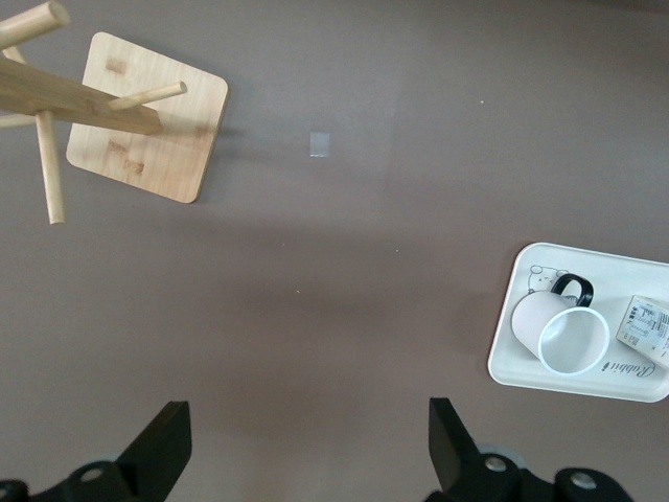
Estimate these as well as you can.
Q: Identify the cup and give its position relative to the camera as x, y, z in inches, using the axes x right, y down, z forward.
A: [13.2, 4.5, 23.3]
